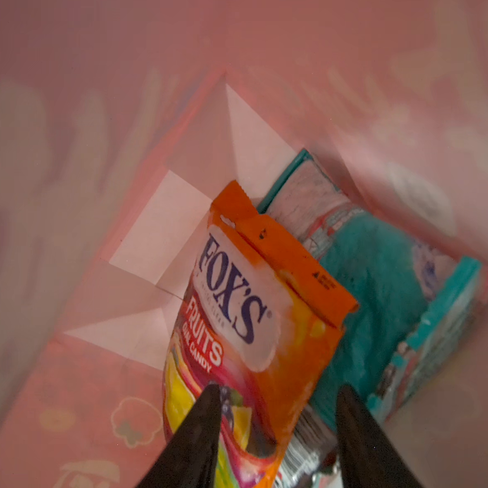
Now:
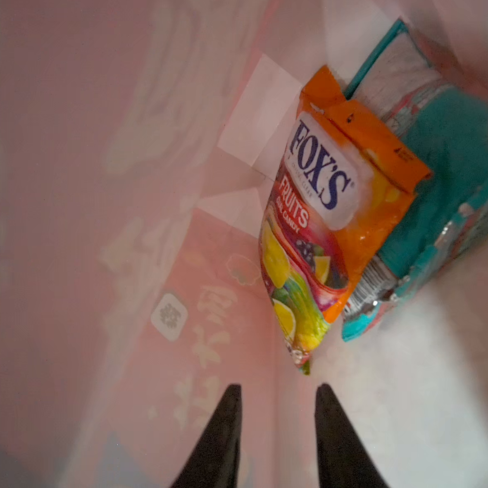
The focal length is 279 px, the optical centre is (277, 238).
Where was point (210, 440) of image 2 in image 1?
on the gripper
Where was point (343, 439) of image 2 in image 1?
on the gripper
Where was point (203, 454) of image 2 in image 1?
on the gripper
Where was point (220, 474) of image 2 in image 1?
on the gripper
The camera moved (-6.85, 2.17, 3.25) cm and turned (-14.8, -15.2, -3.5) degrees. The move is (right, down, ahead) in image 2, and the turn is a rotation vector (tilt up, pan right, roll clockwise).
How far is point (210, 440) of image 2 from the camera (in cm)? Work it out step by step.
Same point in image 1: it moves with the camera, so can't triangulate
Depth by eye ≈ 6.9 cm
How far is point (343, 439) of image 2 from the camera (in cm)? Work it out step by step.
Same point in image 1: it moves with the camera, so can't triangulate
Depth by eye ≈ 6.9 cm
